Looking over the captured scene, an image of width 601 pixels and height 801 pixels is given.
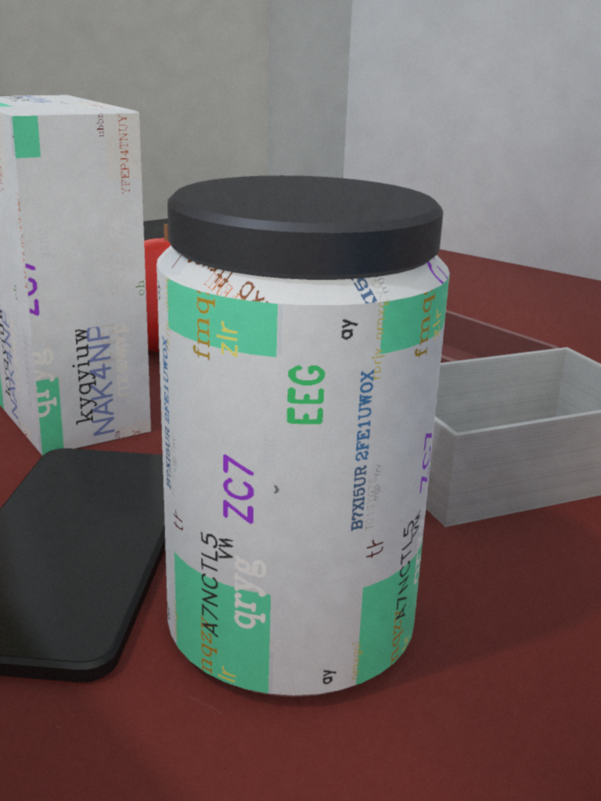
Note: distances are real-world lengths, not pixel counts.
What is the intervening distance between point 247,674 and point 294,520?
5.9 cm

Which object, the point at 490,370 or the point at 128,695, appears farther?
the point at 490,370

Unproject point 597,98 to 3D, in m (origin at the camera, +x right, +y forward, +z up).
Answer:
(0.249, 0.741, 0.253)

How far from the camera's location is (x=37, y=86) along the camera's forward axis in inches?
137.18

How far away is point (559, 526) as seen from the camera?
38.9 centimetres

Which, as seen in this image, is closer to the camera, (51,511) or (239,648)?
(239,648)

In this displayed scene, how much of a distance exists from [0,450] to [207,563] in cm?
21.1

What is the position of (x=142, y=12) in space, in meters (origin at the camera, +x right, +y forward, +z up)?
(-0.653, 3.665, 1.607)

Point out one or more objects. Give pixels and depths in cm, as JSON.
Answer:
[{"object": "phone", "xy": [77, 562], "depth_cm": 33.7}, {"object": "tray", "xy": [516, 450], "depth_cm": 38.6}]

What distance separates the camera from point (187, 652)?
0.955ft

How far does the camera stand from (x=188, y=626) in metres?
0.286

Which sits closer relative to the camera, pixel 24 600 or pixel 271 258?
pixel 271 258

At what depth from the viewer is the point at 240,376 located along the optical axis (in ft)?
0.784

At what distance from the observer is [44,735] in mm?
266

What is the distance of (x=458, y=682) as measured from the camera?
29.4 cm

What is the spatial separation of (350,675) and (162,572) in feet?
0.326

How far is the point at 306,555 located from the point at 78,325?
8.34 inches

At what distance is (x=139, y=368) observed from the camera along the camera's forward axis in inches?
17.62
